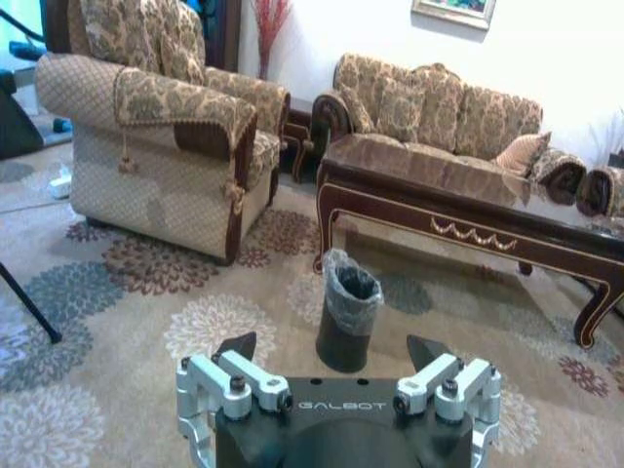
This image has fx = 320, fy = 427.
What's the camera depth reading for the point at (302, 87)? around 11.7 ft
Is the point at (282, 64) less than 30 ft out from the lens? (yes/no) yes
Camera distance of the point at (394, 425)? around 0.4 ft
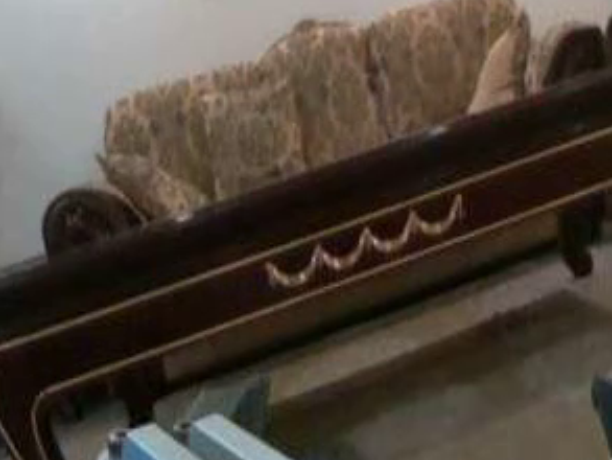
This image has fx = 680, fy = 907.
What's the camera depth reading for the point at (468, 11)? around 10.7 ft
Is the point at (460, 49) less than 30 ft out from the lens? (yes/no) yes
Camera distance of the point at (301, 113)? around 10.7 ft
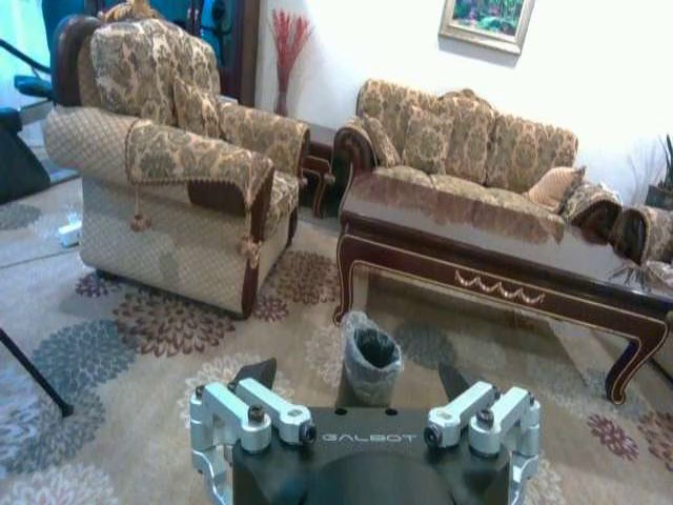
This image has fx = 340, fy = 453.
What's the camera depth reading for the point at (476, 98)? around 10.9 ft
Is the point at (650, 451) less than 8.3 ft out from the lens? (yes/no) yes
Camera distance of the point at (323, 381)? around 5.2 ft
